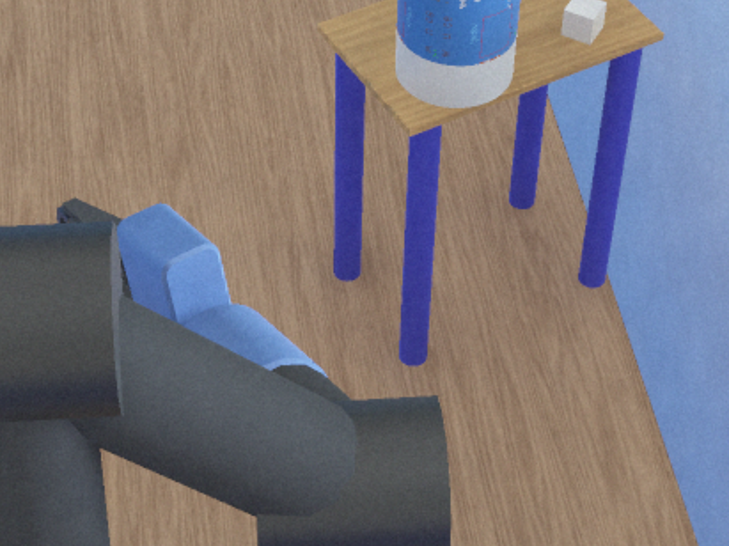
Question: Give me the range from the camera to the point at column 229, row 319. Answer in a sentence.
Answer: It's 3.4 ft away.

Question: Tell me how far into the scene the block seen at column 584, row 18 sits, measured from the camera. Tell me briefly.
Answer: Estimated at 4.6 ft.

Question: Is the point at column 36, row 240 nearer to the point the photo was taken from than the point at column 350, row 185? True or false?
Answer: true

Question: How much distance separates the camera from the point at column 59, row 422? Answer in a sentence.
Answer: It's 2.7 ft away.

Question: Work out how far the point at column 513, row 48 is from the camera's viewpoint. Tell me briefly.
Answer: 4.5 ft, roughly.

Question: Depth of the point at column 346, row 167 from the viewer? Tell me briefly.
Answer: Maybe 5.0 ft.

